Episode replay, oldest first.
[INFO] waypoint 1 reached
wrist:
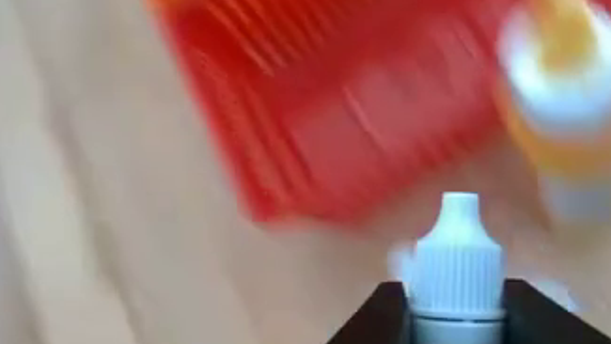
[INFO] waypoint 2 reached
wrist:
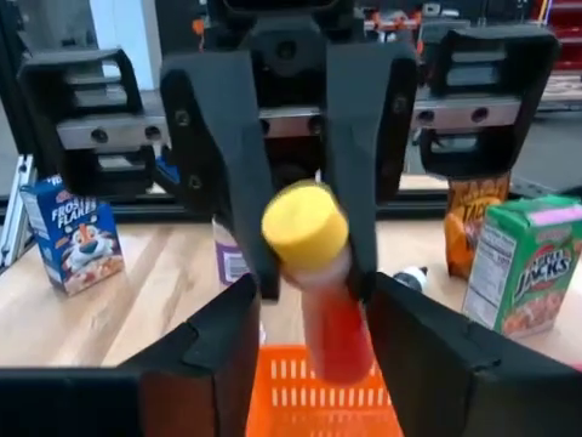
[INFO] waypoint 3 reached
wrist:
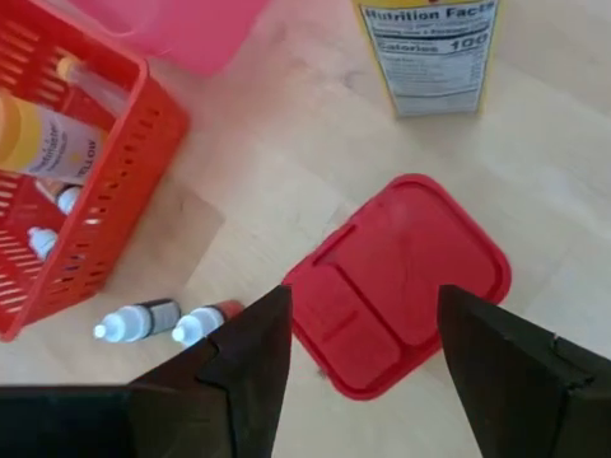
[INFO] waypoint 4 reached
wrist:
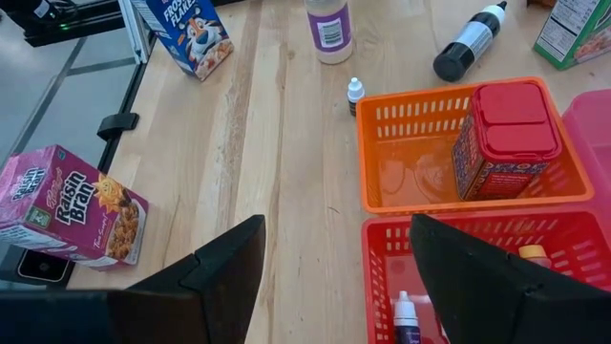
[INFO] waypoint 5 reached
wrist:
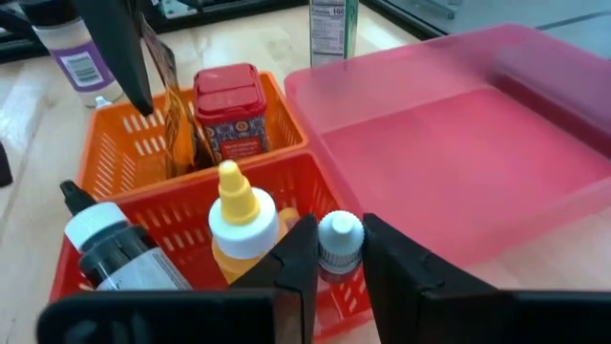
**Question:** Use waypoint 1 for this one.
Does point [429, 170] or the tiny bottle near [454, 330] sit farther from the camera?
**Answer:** Looks like point [429, 170].

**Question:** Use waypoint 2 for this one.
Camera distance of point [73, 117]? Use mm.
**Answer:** 147 millimetres or so.

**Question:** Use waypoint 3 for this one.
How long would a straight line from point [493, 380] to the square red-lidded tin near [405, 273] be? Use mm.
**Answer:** They're about 52 millimetres apart.

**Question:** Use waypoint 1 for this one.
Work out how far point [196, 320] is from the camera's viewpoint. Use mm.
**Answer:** Point [196, 320] sits about 265 millimetres away.

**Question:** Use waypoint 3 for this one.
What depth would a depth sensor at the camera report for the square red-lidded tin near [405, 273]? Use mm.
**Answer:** It's 126 millimetres away.

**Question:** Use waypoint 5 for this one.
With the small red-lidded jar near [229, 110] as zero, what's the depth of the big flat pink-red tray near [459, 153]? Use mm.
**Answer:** The big flat pink-red tray near [459, 153] sits 82 millimetres further back.

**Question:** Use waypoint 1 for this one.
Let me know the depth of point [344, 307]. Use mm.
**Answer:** Around 239 millimetres.

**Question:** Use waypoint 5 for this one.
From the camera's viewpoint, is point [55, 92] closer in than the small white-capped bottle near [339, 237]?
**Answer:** No.

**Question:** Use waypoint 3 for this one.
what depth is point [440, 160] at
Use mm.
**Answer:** The depth is 197 millimetres.

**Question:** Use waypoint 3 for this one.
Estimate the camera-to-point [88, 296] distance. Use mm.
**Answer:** It's roughly 248 millimetres from the lens.

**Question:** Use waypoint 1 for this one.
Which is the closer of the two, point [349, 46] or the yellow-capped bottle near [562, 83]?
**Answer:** The yellow-capped bottle near [562, 83], I think.

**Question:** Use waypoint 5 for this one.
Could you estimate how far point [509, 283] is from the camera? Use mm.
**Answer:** Its depth is about 198 millimetres.

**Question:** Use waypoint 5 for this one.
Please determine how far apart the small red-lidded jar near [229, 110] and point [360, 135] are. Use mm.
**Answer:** Around 146 millimetres, point to point.

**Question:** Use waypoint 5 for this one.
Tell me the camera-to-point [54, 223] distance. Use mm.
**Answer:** 247 millimetres or so.

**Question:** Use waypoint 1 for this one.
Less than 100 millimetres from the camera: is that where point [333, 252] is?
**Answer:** No.

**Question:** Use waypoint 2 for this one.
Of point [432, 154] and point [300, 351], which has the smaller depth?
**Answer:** Going with point [432, 154].

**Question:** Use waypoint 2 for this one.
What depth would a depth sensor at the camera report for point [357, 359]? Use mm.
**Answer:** Approximately 115 millimetres.

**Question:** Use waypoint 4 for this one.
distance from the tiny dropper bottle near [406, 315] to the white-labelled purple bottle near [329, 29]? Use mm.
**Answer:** Straight line: 297 millimetres.

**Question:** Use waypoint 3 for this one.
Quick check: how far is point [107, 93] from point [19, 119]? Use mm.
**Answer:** Somewhere around 70 millimetres.

